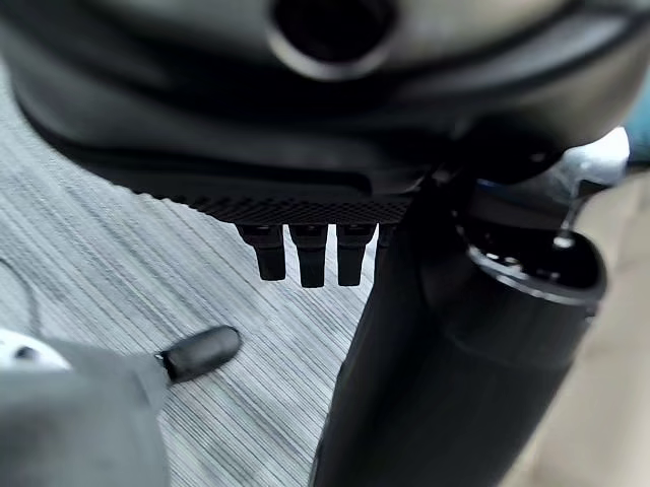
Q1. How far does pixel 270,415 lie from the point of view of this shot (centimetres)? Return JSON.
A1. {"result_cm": 57.5}

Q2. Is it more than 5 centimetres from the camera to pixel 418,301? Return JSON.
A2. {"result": true}

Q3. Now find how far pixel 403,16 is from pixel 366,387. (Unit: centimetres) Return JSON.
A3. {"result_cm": 7.9}

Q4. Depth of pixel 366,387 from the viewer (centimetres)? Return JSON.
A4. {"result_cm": 8.1}

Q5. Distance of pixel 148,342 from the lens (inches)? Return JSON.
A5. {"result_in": 22.5}

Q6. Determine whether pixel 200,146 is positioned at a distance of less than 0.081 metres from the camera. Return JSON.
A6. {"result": true}

